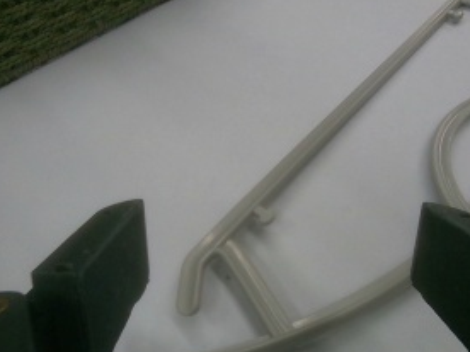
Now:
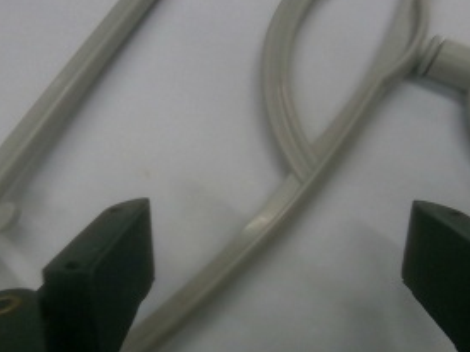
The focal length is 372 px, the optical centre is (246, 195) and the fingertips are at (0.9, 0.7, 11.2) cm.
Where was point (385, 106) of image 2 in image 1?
out of view
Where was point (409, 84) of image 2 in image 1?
out of view
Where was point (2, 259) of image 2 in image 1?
[253, 246]
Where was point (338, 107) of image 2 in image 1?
out of view
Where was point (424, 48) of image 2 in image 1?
out of view
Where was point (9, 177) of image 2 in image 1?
[269, 195]
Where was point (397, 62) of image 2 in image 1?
out of view
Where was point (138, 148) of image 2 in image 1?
[342, 194]
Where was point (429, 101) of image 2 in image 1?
out of view
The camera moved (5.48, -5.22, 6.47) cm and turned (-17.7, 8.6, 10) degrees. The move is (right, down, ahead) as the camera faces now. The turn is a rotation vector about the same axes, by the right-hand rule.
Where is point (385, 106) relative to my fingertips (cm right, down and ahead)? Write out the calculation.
Same point in image 1: out of view, so can't triangulate
Depth by eye ≈ 12.7 cm
Right of the camera = (x - centre x) · depth / focal length = (385 - 246) · 12.7 / 372 = 4.7 cm
Down from the camera = (y - centre y) · depth / focal length = (106 - 195) · 12.7 / 372 = -3.0 cm
From the fingertips = (right, down, depth) - fingertips = (4.7, -3.0, 12.7) - (0.9, 0.7, 11.2) = (3.8, -3.7, 1.5) cm
Would the fingertips close on that exact spot? no
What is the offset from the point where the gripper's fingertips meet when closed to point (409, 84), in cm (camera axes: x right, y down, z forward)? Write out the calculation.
Same point in image 1: out of view, so can't triangulate
Depth by eye ≈ 12.8 cm
Right of the camera = (x - centre x) · depth / focal length = (409 - 246) · 12.8 / 372 = 5.6 cm
Down from the camera = (y - centre y) · depth / focal length = (84 - 195) · 12.8 / 372 = -3.8 cm
From the fingertips = (right, down, depth) - fingertips = (5.6, -3.8, 12.8) - (0.9, 0.7, 11.2) = (4.7, -4.5, 1.6) cm
Would the fingertips close on that exact spot? no
